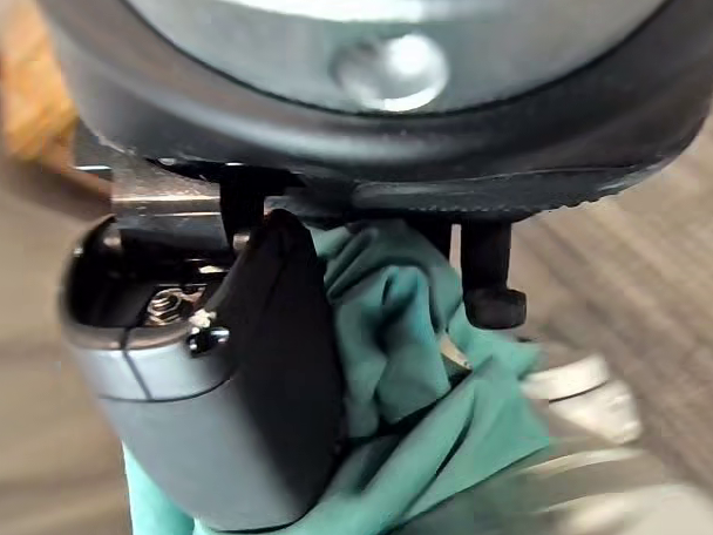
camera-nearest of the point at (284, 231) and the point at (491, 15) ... the point at (491, 15)
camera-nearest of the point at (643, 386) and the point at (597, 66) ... the point at (597, 66)
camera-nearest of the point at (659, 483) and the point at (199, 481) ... the point at (199, 481)
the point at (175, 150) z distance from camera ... 5.8 cm
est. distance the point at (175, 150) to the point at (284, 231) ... 2.2 cm
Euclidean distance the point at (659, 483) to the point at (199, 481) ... 18.0 cm
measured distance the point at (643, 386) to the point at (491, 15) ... 61.1 cm
